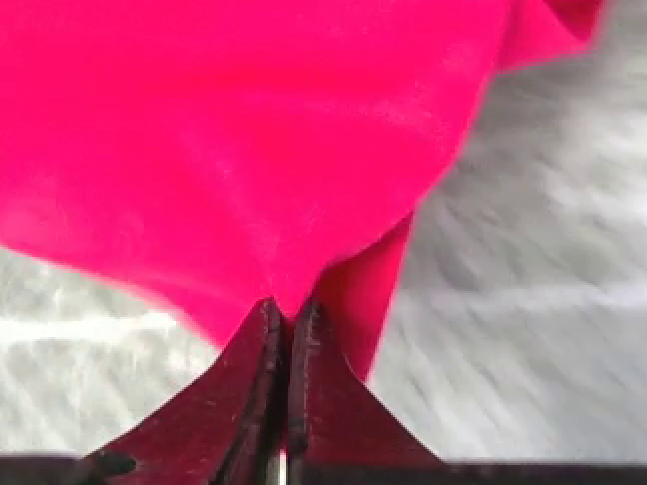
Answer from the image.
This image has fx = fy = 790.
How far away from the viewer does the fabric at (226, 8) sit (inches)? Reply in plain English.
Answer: The camera is separated from the fabric at (226, 8) by 6.9 inches.
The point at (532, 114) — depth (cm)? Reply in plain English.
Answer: The range from the camera to the point at (532, 114) is 18.7 centimeters.
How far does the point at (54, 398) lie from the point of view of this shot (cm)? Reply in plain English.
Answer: The depth of the point at (54, 398) is 26.3 centimeters.
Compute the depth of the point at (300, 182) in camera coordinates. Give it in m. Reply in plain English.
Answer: From the lens, the point at (300, 182) is about 0.167 meters away.
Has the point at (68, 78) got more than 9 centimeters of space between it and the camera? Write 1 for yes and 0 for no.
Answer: 1
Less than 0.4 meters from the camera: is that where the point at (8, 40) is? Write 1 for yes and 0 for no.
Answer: 1
